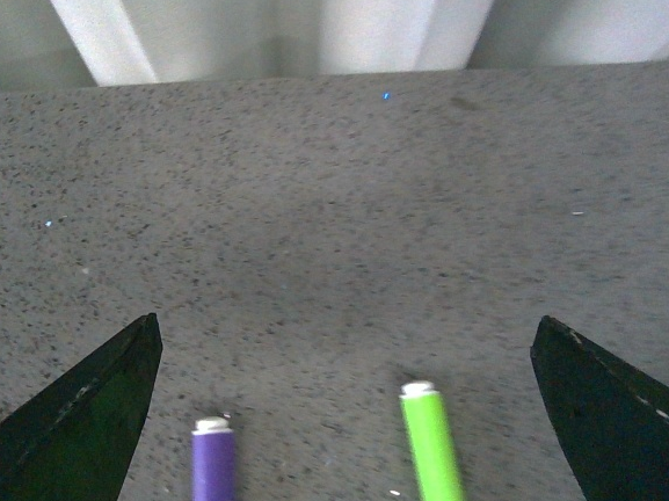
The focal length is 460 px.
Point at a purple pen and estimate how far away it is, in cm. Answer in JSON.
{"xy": [215, 467], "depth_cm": 18.1}
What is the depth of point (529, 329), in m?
0.21
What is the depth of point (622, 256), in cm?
23.2
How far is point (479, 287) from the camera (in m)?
0.22
